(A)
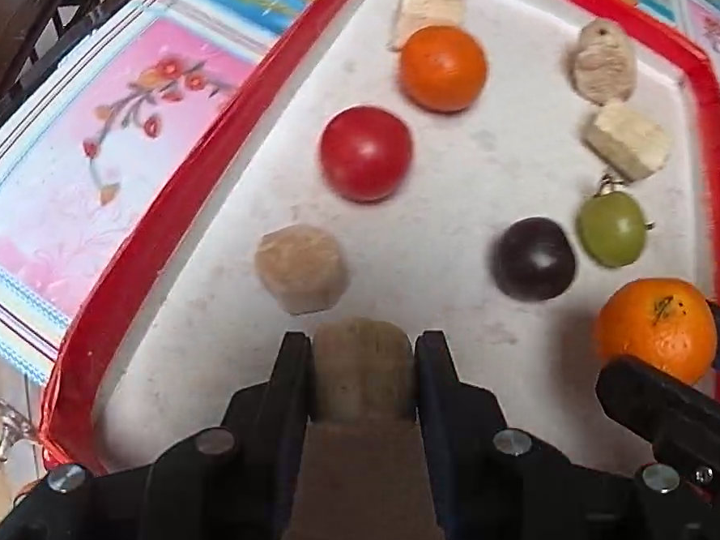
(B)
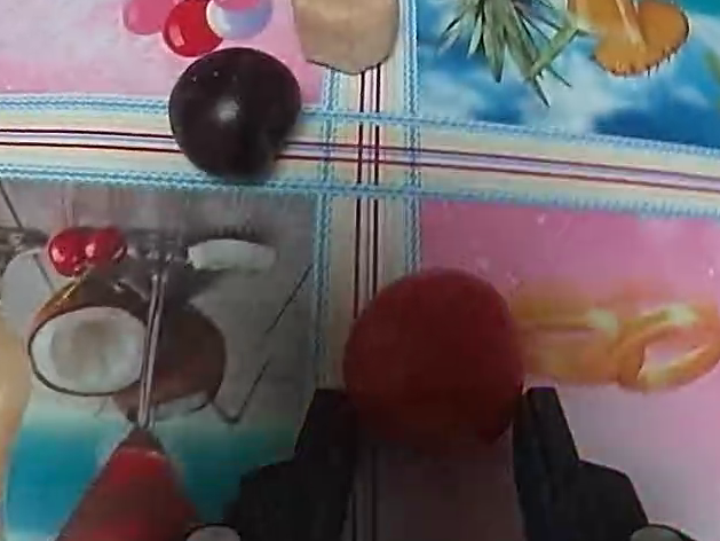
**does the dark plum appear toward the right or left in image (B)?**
Left

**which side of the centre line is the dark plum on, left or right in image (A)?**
Right

